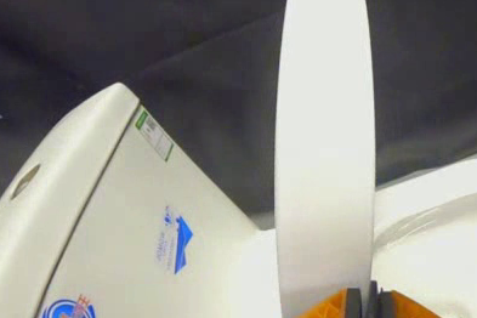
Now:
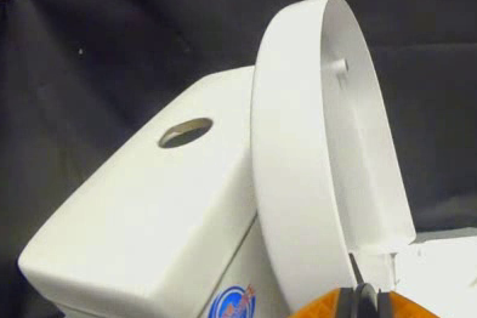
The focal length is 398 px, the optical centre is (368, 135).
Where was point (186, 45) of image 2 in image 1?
[78, 83]
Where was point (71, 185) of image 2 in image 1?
hidden
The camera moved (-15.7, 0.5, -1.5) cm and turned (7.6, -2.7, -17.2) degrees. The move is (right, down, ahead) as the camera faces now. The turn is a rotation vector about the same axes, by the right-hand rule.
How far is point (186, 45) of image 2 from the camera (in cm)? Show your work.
Match in image 1: (78, 83)
Lens distortion: too large to triangulate
Depth ≈ 79.9 cm
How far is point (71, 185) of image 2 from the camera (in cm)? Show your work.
Match in image 1: hidden, so can't triangulate
Depth ≈ 96.2 cm
